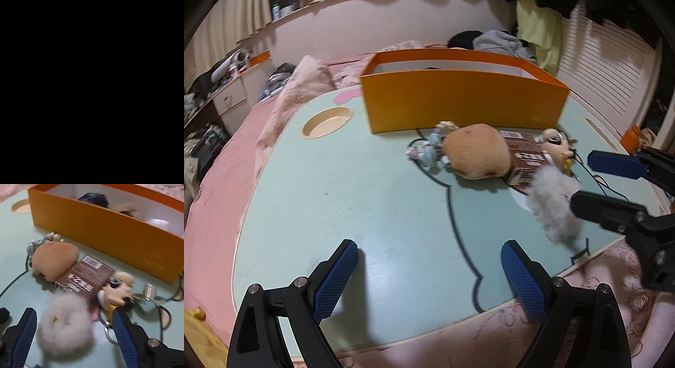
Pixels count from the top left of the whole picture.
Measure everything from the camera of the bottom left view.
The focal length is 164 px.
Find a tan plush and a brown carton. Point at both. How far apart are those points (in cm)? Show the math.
Tan plush: pixel (54, 258), depth ~ 17.3 cm
Brown carton: pixel (87, 278), depth ~ 16.9 cm
Difference in the image plane ~ 4.1 cm
Depth difference = 17.3 - 16.9 = 0.4 cm
Distance = sqrt(difference in the image plane**2 + depth difference**2) = sqrt(4.1**2 + 0.4**2) = 4.1 cm
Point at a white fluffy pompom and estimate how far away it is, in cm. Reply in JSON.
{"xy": [66, 331], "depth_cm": 12.5}
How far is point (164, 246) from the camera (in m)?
0.16
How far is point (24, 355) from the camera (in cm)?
8.3
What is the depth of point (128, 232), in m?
0.17
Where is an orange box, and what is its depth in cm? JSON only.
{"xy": [111, 223], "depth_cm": 17.8}
